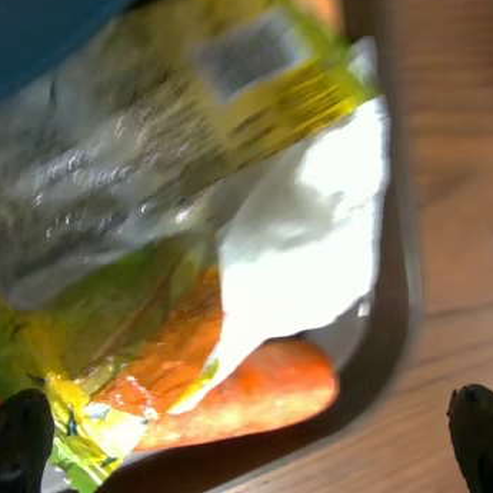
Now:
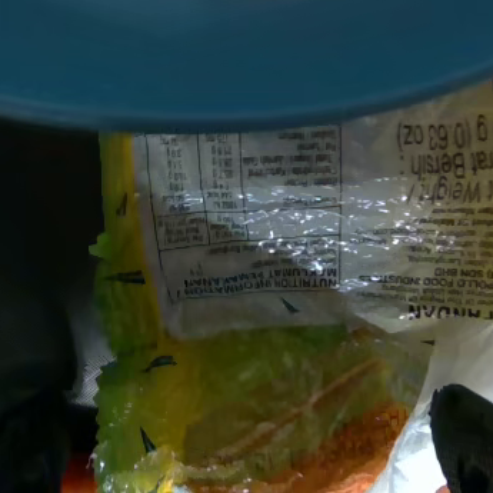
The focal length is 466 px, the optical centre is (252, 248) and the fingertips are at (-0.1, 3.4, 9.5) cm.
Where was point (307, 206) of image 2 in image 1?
[67, 172]
